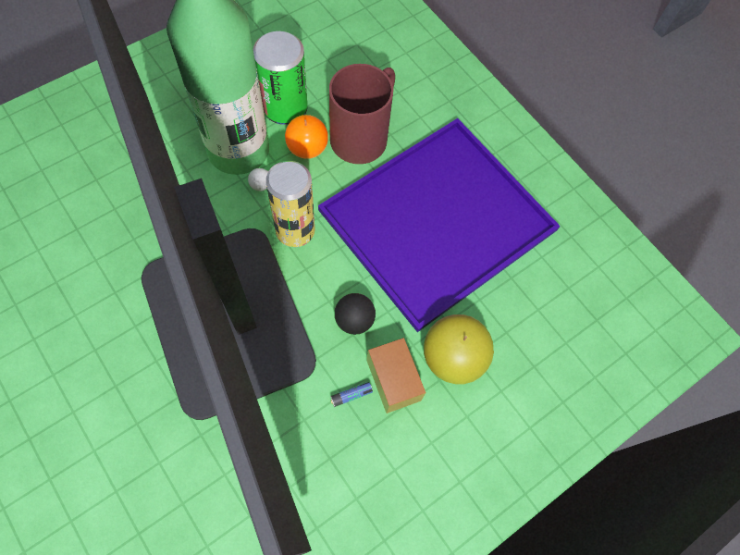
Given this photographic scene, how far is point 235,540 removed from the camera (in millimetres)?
711

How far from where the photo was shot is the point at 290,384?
77.3 cm

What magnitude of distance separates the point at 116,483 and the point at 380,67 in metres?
0.681

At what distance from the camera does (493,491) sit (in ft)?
2.443

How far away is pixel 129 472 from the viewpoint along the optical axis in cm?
73.4

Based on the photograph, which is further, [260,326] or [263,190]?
[263,190]

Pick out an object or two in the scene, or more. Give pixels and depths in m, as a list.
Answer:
- can [281, 76]: 0.827 m
- tray [437, 222]: 0.874 m
- mug [360, 97]: 0.895 m
- monitor [263, 281]: 0.821 m

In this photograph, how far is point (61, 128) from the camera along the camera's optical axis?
90.7cm

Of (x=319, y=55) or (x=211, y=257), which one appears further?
(x=319, y=55)

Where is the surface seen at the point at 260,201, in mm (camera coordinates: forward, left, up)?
(877, 150, 105)

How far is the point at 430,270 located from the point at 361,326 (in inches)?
5.31

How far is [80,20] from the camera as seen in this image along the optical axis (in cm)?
196.0

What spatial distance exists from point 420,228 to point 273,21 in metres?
0.421

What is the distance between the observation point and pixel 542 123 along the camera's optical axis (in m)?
1.895

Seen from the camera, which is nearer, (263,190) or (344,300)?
(344,300)

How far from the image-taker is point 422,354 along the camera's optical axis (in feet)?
2.638

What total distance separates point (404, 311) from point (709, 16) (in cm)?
189.4

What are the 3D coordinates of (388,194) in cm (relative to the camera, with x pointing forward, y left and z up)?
(88.7, -2.6, 11.5)
